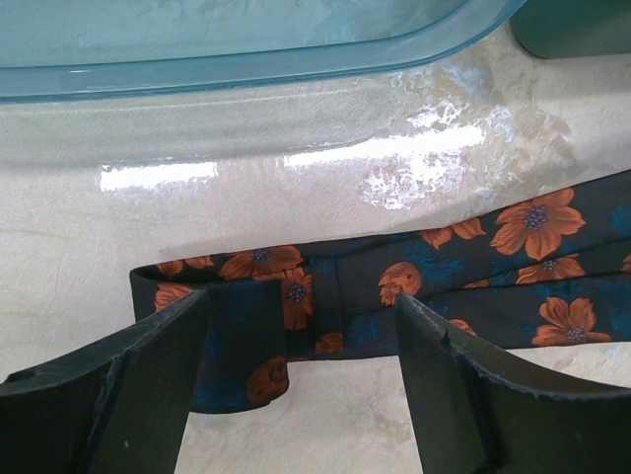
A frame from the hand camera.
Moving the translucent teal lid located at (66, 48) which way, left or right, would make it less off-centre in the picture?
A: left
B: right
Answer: B: right
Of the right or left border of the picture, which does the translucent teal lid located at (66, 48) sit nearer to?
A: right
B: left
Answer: B: left
